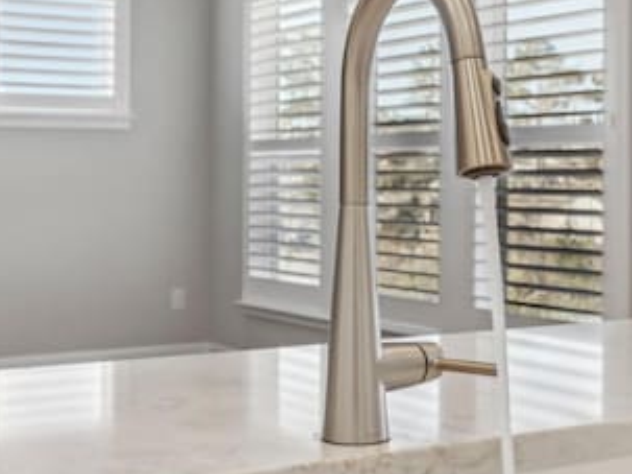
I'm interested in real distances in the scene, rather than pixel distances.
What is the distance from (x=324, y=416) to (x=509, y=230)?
12.0 feet

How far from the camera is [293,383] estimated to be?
1.40 meters

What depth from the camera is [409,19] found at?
209 inches

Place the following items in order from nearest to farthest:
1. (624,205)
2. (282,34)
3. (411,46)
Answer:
(624,205)
(411,46)
(282,34)

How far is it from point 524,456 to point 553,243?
349 cm

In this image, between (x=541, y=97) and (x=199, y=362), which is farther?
(x=541, y=97)

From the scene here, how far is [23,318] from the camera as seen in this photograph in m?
6.72

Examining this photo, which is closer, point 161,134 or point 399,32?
point 399,32

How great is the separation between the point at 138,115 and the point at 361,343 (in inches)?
240

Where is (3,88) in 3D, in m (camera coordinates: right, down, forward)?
(-1.66, -0.79, 6.56)

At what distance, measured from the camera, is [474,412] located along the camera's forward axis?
1.20 meters

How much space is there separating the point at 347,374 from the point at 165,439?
0.58 feet

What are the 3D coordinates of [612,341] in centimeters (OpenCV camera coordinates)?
(42, 15, 169)

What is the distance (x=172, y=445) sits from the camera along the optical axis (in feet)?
3.56

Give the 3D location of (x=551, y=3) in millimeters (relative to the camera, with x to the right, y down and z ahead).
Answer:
(882, -875, 4482)

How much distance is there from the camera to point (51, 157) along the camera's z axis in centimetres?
676

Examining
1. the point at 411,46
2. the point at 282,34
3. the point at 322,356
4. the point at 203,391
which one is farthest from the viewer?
the point at 282,34

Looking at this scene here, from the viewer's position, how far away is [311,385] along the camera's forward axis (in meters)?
1.38

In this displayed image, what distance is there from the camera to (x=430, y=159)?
5265mm

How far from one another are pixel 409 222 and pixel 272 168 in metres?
1.40

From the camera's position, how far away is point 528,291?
462cm

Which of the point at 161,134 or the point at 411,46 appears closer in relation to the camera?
the point at 411,46

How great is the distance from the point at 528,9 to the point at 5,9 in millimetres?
3173
